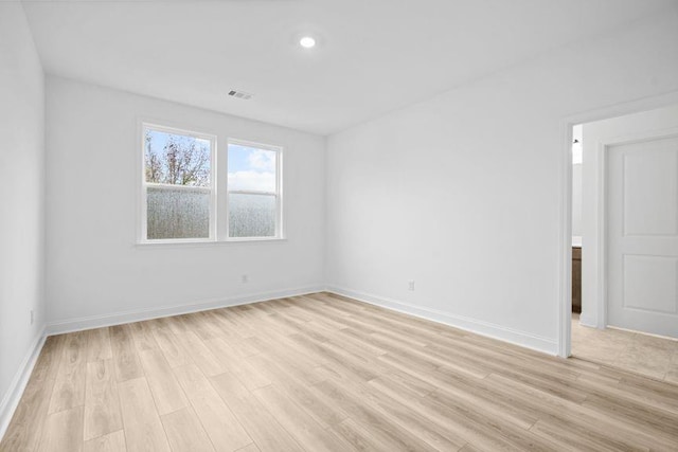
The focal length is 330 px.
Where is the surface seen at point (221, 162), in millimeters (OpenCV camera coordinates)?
(-1624, -882, 4520)

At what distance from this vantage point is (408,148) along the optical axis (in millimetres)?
4234

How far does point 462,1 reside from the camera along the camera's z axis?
2260 millimetres

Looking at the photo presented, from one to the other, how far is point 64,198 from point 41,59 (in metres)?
1.32

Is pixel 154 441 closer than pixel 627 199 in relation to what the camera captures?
Yes

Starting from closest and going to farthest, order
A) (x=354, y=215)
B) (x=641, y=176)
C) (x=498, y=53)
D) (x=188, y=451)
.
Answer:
(x=188, y=451), (x=498, y=53), (x=641, y=176), (x=354, y=215)

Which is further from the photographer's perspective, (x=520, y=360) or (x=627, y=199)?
(x=627, y=199)

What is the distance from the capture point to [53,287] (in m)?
3.36

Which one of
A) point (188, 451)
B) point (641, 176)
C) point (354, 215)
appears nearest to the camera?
point (188, 451)

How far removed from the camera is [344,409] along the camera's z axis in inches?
80.2

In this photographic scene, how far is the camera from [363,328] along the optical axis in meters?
3.61

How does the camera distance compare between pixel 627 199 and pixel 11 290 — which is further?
pixel 627 199

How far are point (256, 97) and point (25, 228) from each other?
2571mm

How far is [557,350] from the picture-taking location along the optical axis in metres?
2.85

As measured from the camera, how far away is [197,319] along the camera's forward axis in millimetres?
3932

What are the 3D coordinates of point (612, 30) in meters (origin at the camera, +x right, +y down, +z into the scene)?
(2.14, -1.53, 2.55)

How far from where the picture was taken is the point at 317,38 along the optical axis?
8.85 ft

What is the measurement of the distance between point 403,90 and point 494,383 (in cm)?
307

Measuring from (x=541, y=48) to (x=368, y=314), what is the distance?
3304 mm

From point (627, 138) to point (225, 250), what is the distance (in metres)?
4.96

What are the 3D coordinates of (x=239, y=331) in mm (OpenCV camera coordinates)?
(-1059, 1133, 3484)

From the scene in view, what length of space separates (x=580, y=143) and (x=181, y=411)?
6.62 m

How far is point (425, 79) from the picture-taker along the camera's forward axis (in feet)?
11.4
